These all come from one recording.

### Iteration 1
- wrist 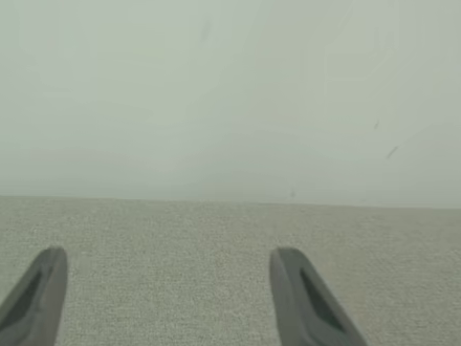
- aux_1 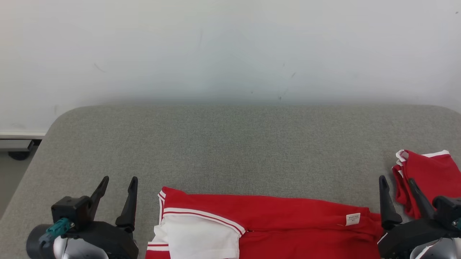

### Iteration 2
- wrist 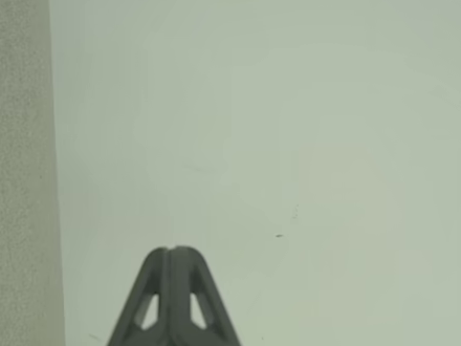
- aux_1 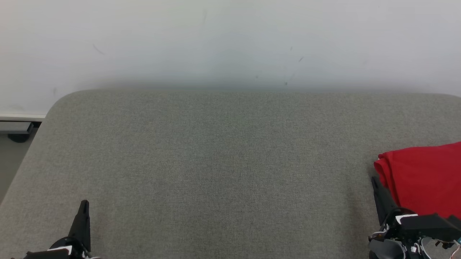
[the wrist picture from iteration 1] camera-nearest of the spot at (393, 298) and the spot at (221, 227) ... the spot at (393, 298)
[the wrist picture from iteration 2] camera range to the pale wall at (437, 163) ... 61.0 centimeters
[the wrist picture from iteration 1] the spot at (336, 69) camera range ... 62.5 centimeters
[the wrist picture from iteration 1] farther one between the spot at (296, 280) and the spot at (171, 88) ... the spot at (171, 88)
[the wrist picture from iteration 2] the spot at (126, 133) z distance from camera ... 60.2 centimeters
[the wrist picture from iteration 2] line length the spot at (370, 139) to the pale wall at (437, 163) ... 7.9 centimeters
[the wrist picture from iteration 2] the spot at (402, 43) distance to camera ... 57.5 centimeters
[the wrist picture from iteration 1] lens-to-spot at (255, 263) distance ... 39.6 centimeters
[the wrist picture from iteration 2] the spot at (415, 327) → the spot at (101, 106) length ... 48.4 centimeters
